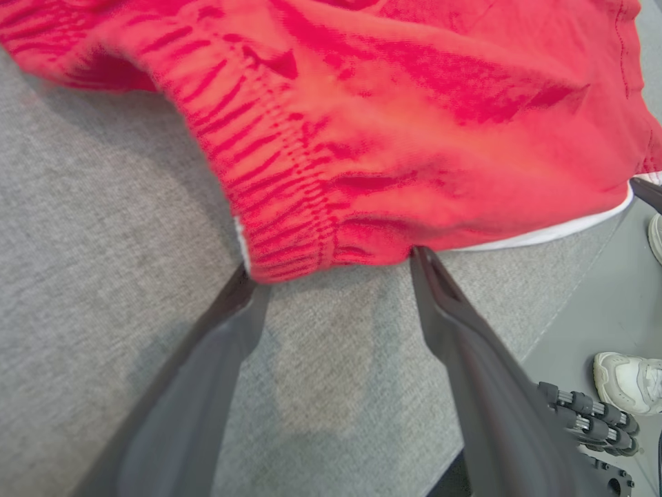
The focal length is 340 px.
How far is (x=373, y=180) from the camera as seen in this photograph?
9.8cm

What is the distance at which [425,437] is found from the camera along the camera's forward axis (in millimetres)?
121

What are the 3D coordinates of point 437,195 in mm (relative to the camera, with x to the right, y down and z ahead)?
(36, -18, 113)

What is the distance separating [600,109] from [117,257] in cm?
24.8

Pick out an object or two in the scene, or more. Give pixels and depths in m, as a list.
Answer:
- gathered waistband (287, 206): 0.084 m

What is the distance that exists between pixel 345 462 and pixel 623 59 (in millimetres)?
290

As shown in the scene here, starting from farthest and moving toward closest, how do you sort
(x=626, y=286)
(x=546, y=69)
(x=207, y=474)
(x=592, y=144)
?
(x=626, y=286)
(x=592, y=144)
(x=546, y=69)
(x=207, y=474)

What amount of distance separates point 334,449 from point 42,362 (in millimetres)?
81

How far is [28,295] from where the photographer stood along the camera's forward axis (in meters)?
0.074

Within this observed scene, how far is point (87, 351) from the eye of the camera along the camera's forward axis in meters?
0.078

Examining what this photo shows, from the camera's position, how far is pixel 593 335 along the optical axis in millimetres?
622

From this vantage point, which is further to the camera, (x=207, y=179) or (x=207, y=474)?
(x=207, y=179)

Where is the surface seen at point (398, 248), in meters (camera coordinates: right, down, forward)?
(0.022, 0.000, 0.110)

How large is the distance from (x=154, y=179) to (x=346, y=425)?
92 mm

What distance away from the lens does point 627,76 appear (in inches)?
8.41

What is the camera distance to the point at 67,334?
0.076 meters

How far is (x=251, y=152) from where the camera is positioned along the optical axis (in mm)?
79

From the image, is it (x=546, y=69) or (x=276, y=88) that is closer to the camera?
(x=276, y=88)
